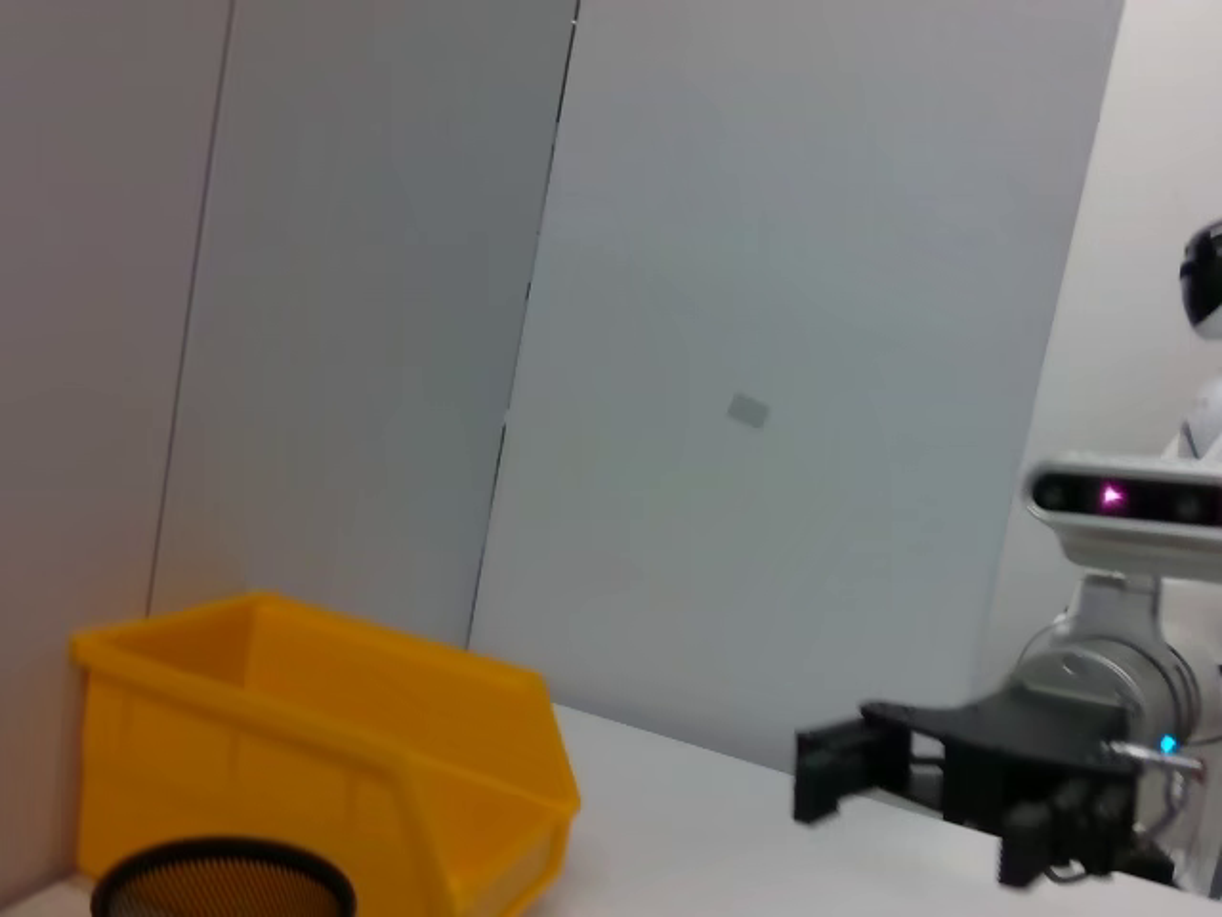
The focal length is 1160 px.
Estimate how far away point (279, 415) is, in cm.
67.1
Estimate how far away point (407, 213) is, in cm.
76.0
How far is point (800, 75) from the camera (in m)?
0.906
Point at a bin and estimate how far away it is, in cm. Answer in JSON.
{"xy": [325, 765], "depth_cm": 50.3}
